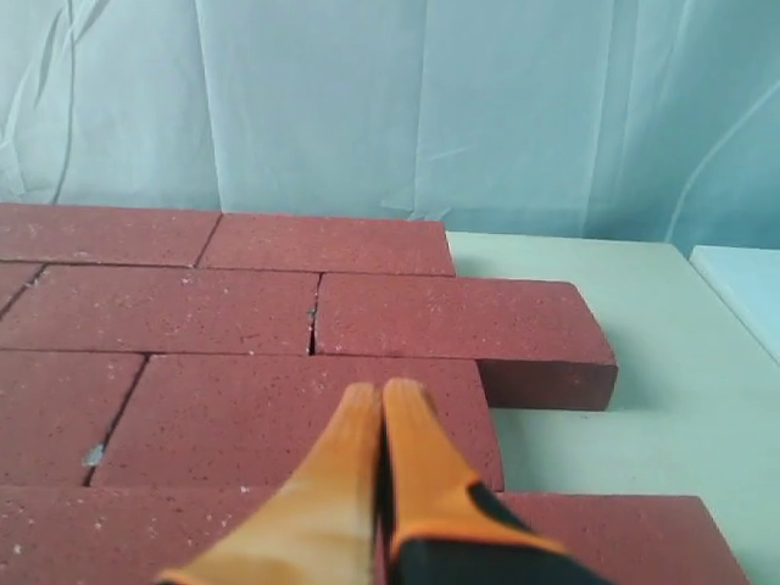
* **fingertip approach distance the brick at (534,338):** 12.9 in.
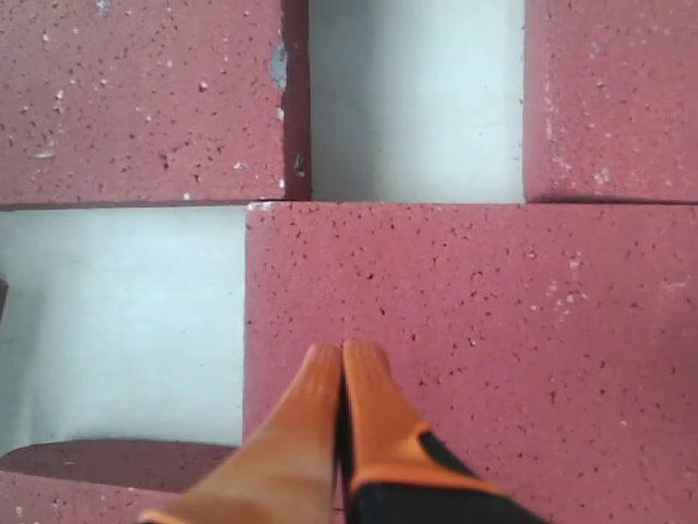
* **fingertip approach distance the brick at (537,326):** 2.8 in.
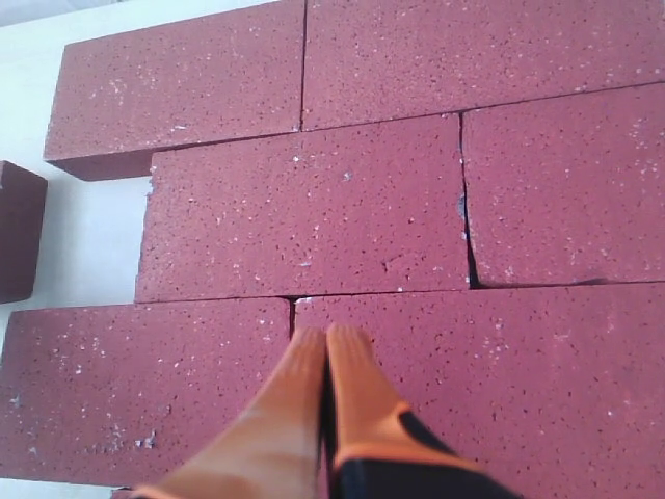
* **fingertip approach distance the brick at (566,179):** 7.6 in.
